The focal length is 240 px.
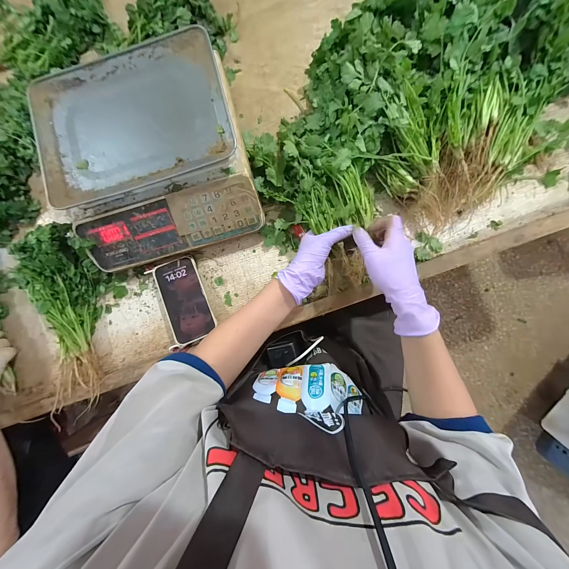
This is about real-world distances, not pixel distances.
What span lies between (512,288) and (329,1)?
118.1 cm

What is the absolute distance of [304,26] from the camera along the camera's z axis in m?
0.516

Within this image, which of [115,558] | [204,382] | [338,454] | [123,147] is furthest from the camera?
[123,147]

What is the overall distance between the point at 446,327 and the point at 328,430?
3.237 feet

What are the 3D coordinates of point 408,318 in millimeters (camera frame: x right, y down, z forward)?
(153, 42, 296)

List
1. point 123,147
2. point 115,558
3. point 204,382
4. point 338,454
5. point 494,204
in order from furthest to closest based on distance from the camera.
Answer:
point 494,204 → point 123,147 → point 204,382 → point 338,454 → point 115,558

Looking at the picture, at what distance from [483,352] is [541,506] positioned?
0.615 m

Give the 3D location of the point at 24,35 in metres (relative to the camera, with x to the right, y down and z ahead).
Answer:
(-0.584, -0.561, 0.539)

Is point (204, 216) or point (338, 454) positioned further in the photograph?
point (204, 216)

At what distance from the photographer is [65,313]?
1.570 ft

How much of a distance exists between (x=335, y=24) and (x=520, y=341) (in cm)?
128.1

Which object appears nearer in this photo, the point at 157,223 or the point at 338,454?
the point at 338,454

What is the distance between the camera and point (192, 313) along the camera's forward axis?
0.462m

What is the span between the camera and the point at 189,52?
1.307ft

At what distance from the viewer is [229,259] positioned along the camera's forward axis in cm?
49.2

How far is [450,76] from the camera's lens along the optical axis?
38.5 cm

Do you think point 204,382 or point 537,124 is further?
point 537,124

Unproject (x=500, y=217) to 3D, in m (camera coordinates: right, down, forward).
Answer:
(0.402, -0.125, 0.446)

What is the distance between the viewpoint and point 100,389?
0.469 m

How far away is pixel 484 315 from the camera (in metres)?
1.020

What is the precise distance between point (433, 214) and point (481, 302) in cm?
83.8

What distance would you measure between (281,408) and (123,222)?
41.5cm

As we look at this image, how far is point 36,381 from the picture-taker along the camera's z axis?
0.510 metres
